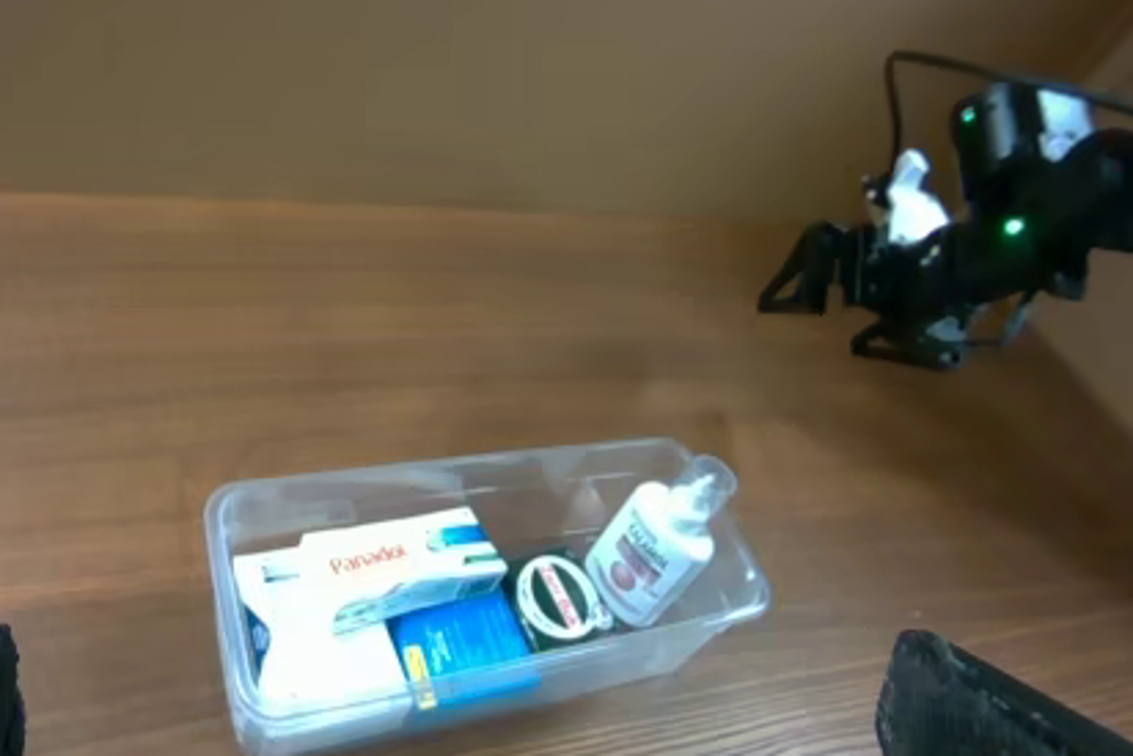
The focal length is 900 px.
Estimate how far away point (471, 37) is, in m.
0.734
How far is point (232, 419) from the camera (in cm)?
63.1
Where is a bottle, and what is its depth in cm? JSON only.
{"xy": [653, 551], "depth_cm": 53.9}
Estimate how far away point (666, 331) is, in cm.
82.5
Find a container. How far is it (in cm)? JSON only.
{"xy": [548, 493], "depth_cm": 58.2}
